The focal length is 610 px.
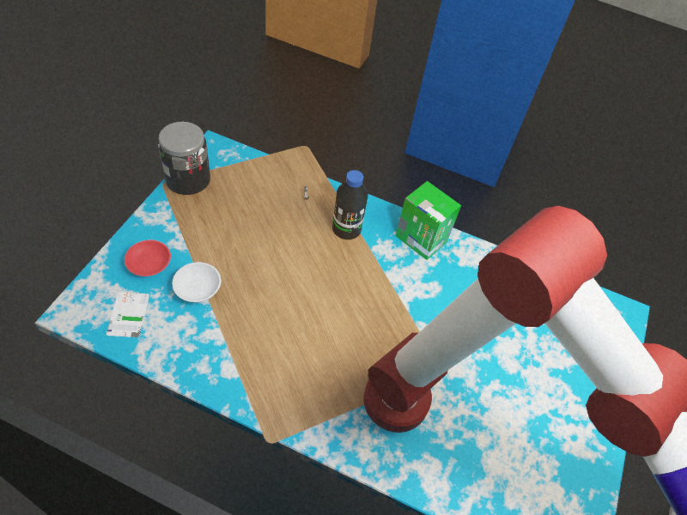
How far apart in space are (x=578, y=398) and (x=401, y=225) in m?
0.44

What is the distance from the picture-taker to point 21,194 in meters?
2.25

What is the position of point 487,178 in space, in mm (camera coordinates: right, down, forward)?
(582, -318, 2471)

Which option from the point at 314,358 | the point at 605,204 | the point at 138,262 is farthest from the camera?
the point at 605,204

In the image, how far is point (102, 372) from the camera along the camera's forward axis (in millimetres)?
1871

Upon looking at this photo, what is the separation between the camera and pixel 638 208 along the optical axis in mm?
2500

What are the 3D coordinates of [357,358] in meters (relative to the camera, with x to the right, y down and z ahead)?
(0.024, 0.171, 1.038)

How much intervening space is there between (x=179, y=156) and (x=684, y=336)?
1.88m

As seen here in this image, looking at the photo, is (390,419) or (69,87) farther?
(69,87)

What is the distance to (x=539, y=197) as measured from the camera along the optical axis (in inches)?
97.72

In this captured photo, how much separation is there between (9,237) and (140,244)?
4.230ft

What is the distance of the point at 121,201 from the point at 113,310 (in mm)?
1330

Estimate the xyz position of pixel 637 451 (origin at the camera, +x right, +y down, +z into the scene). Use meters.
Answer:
(0.307, 0.202, 0.637)

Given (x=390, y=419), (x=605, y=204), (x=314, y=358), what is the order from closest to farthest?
(x=390, y=419), (x=314, y=358), (x=605, y=204)

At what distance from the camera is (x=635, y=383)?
1.986 feet

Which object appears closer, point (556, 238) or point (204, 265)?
point (556, 238)

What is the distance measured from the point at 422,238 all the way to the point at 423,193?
8.4 cm

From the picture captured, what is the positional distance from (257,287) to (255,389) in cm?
19.7

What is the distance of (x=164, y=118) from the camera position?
2.55 meters

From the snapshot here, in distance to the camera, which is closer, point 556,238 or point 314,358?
point 556,238

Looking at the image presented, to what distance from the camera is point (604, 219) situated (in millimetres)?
2446

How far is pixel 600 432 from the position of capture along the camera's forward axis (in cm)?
66.6

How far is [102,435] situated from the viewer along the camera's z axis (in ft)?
5.77
